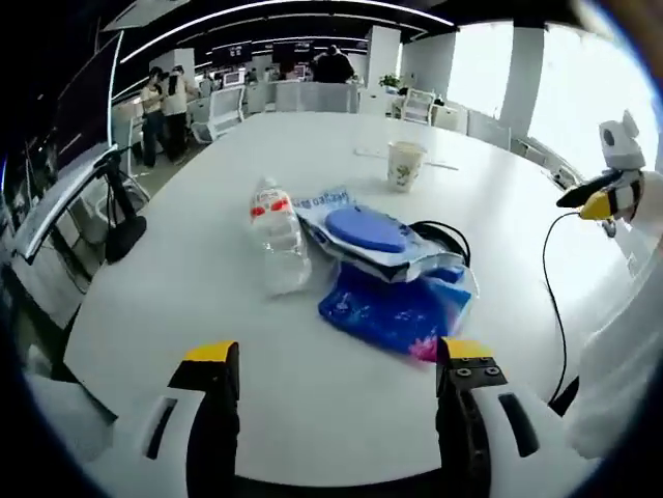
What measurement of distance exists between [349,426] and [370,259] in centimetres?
14.6

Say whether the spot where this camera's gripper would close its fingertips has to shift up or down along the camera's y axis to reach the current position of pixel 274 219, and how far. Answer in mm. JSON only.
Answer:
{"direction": "up", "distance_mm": 81}

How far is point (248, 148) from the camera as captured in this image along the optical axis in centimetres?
47.2

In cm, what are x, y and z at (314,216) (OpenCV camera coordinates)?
(-2.9, -3.8, 26.5)

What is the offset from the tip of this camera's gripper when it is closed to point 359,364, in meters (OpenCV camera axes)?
(0.020, 0.043, 0.032)

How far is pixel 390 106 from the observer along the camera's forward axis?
9.236 ft

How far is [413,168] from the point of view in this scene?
1.182 ft

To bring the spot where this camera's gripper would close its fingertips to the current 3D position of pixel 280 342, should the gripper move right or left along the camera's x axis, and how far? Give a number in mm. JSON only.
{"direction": "left", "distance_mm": 45}

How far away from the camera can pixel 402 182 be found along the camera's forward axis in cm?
37.0

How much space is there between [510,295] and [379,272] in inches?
7.29

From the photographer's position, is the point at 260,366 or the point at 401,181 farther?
the point at 401,181

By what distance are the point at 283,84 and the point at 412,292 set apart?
1.223 meters

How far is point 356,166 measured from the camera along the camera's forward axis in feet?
1.358

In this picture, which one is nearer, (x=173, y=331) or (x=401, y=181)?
(x=173, y=331)

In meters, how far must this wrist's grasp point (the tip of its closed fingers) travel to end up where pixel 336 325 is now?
0.059

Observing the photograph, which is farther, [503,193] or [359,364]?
[503,193]

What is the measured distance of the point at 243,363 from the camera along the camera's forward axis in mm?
147

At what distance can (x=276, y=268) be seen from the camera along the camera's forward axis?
0.718 feet

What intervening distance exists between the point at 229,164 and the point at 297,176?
6.89 inches

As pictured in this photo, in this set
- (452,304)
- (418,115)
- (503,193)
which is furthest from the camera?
(418,115)

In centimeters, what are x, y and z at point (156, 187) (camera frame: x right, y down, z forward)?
(-204.3, -67.3, 177.7)

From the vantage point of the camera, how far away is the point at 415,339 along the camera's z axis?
0.537 feet

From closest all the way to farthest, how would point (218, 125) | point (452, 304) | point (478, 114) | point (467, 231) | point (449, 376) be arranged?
point (449, 376) < point (452, 304) < point (467, 231) < point (478, 114) < point (218, 125)

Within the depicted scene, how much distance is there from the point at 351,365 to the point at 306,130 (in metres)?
0.644

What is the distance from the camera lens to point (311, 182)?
1.157ft

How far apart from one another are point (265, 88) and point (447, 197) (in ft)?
8.810

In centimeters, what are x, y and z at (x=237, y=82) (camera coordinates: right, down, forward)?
(-153.0, -250.4, 238.3)
